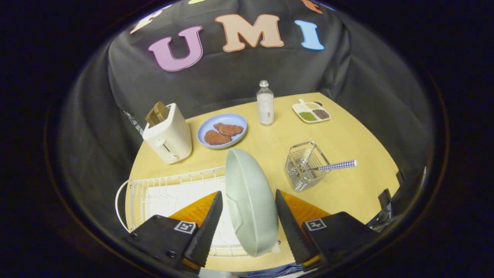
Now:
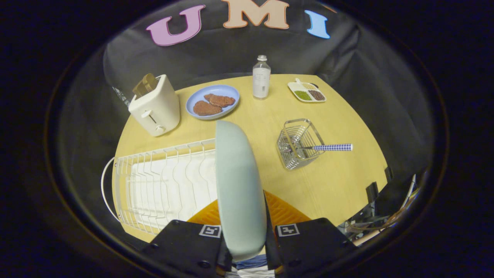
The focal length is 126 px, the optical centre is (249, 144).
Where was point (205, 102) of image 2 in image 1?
[215, 131]
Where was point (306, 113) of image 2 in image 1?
[312, 134]
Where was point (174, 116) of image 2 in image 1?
[187, 146]
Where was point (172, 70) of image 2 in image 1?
[180, 97]
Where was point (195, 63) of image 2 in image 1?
[202, 91]
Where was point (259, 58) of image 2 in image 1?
[261, 84]
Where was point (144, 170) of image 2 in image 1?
[159, 193]
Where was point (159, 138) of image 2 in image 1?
[173, 166]
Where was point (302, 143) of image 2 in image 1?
[310, 165]
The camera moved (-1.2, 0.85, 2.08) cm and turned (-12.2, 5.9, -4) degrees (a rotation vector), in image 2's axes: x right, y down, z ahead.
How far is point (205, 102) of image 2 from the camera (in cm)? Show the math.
Match in image 1: (215, 131)
Lens distortion: too large to triangulate
Depth ≈ 44.1 cm
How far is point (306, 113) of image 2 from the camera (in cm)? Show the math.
Match in image 1: (312, 134)
Lens distortion: too large to triangulate
Depth ≈ 43.9 cm
